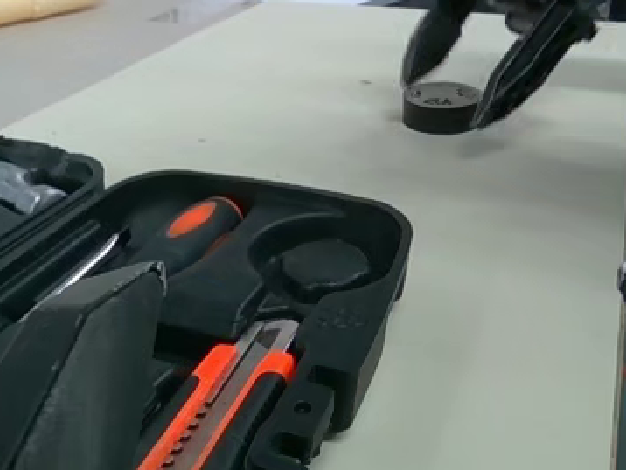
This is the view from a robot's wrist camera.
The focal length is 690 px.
Prompt: Is the surface at (x=382, y=420) or the small dark tape roll at pixel (x=432, y=109) the nearer one?
Response: The surface at (x=382, y=420).

Prompt: Kindly provide the distance between the small dark tape roll at pixel (x=432, y=109) and the surface at (x=434, y=184). Report lengths in centimeters. Roughly is fine.
Response: Approximately 8 centimetres.

Prompt: What's the camera's distance to the surface at (x=434, y=184)? Report lengths in centimeters. Roughly is fine.
Response: Approximately 36 centimetres.

Prompt: How far apart are the surface at (x=25, y=212) and the surface at (x=382, y=420) in real space, point to point? Report lengths in centimeters. Roughly is fine.
Response: Approximately 19 centimetres.

Prompt: Report the point-to-point distance between the surface at (x=598, y=315) and the surface at (x=254, y=322). Report lengths in centimeters. Roughly is fine.
Response: Approximately 13 centimetres.

